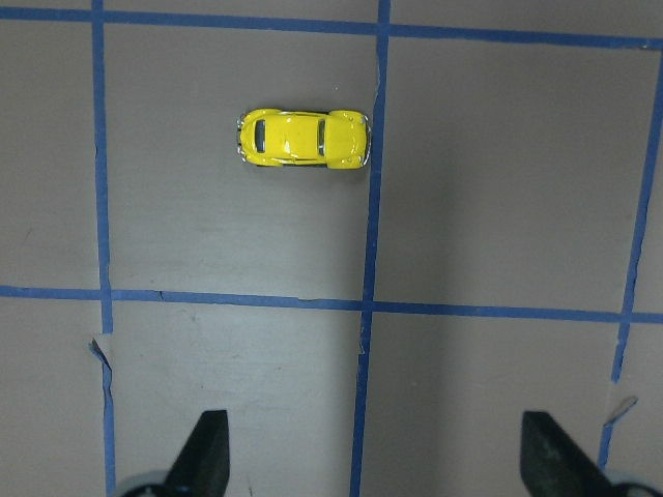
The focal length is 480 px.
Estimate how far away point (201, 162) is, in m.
0.422
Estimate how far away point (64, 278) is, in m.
0.438
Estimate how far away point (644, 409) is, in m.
0.463
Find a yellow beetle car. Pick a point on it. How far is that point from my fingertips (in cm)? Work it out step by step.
Where the fingertips would meet: pixel (371, 422), depth: about 16.0 cm
Yellow beetle car: pixel (303, 137), depth: about 38.6 cm
Ahead = object depth - fingertip depth = 38.6 - 16.0 = 22.6 cm
Right of the fingertips: about -3.8 cm
Down from the fingertips: about -14.8 cm
Distance = sqrt(ahead^2 + right^2 + down^2) = sqrt(22.6^2 + (-3.8)^2 + (-14.8)^2) = 27.3 cm
